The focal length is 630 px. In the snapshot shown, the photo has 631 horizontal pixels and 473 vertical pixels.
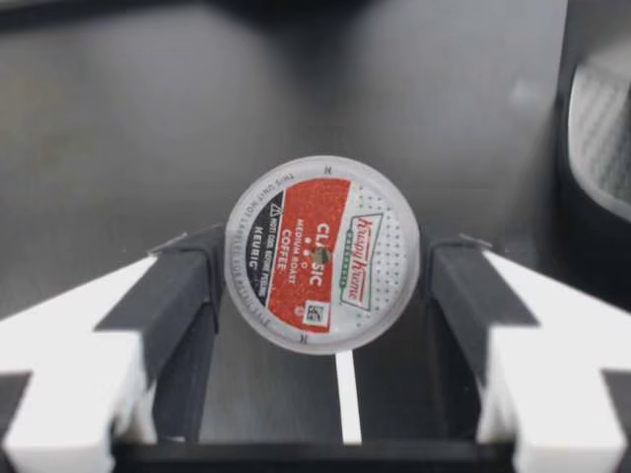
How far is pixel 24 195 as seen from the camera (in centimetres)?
44.4

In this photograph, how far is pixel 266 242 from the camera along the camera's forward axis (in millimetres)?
125

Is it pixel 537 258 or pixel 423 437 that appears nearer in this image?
pixel 423 437

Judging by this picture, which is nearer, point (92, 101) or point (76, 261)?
point (76, 261)

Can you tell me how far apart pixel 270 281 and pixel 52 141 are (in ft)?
1.344

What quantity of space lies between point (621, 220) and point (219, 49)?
33.5cm

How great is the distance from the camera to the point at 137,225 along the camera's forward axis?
1.360 feet

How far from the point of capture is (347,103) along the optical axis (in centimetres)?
46.1

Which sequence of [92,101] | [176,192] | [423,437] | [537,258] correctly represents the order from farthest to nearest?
[92,101] → [176,192] → [537,258] → [423,437]

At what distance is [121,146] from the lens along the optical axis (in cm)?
46.3

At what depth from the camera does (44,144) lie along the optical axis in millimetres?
476

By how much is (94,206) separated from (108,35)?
196mm

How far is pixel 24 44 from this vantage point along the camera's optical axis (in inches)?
21.95

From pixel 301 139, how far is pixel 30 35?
11.69 inches

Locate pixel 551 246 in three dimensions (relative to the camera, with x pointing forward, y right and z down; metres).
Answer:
(0.367, 0.140, 0.001)

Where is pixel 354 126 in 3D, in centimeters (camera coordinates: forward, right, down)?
(44.6, 3.0, -8.5)

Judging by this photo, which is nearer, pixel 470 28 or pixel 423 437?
pixel 423 437

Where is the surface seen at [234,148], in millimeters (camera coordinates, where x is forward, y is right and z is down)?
(448, -56, -69)

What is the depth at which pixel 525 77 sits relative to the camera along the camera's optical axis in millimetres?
453

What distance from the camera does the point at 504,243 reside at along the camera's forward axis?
372 millimetres

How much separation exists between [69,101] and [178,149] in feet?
0.388

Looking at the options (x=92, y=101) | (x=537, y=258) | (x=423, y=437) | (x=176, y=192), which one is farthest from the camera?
(x=92, y=101)

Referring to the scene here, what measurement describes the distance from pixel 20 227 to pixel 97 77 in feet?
0.508
